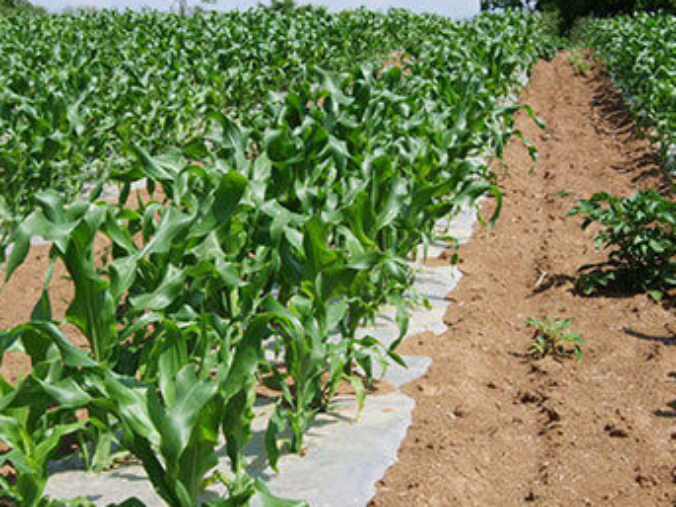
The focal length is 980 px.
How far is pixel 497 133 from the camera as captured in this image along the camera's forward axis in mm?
7773

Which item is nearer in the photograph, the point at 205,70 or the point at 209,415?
the point at 209,415

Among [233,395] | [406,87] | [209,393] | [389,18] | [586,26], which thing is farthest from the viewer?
[586,26]

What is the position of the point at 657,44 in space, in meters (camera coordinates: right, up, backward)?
(4.67, 3.06, -14.33)

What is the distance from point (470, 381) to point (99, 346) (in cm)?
192

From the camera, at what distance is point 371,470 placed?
11.7 feet

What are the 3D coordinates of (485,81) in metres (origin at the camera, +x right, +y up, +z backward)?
(1.61, 1.87, -10.66)

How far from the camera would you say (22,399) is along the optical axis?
2.66m

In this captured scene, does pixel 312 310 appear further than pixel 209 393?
Yes

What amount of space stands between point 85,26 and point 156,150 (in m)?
12.4

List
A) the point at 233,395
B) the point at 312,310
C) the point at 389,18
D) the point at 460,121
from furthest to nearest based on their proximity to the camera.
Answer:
the point at 389,18 > the point at 460,121 > the point at 312,310 > the point at 233,395

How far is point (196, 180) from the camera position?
15.5 feet

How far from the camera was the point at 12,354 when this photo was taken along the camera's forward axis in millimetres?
4736

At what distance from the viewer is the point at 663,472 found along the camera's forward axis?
3707 millimetres

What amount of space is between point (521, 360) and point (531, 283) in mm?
1491

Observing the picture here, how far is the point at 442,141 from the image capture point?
6.41m

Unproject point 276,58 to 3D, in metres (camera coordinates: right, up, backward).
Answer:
(-0.82, 2.60, -12.97)

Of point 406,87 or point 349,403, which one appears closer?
point 349,403

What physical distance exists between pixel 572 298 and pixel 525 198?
299cm

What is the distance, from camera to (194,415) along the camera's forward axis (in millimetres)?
2462

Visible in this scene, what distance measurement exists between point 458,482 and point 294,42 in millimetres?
11362

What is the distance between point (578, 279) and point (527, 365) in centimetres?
148

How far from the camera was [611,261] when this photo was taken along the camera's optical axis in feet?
19.9
